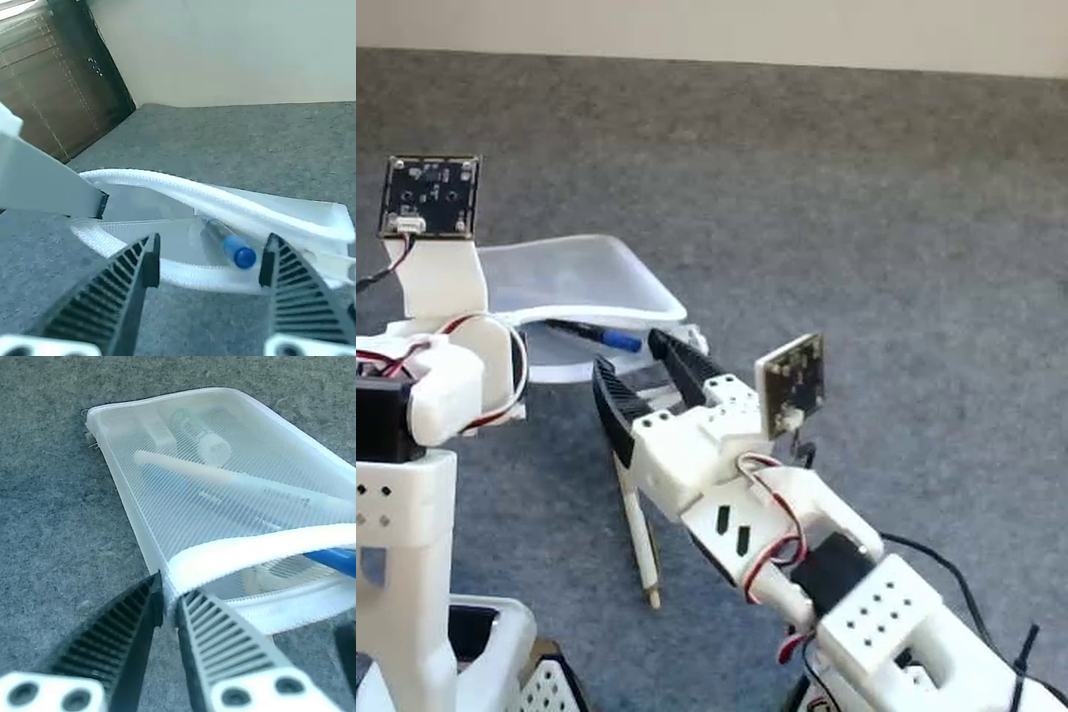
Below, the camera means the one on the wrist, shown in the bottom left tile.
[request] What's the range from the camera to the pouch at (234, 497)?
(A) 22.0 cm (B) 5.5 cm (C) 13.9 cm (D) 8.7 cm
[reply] A
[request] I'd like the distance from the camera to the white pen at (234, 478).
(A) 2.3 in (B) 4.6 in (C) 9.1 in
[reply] C
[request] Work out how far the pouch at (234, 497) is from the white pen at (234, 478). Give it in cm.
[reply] 1.8 cm
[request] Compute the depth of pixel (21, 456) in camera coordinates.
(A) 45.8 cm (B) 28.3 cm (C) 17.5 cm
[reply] B
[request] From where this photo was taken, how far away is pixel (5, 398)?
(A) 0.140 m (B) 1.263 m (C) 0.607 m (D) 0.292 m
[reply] D
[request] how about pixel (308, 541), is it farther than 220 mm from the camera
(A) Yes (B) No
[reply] B
